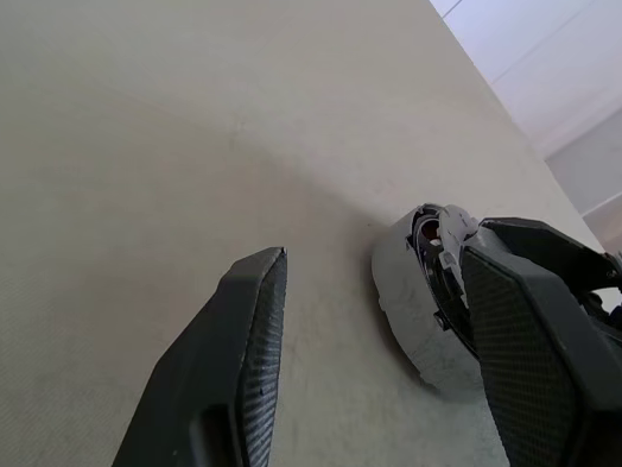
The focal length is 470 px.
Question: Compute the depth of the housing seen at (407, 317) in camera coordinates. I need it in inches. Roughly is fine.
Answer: around 7 inches

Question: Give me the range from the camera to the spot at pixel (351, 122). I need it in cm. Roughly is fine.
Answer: around 29 centimetres

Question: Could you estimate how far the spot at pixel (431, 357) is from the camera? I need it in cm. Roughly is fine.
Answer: around 18 centimetres

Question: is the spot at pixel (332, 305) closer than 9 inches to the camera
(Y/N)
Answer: Y

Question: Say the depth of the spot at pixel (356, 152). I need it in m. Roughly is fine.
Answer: around 0.27 metres

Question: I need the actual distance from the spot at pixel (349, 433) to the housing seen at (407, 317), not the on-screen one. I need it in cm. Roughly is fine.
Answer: around 5 centimetres

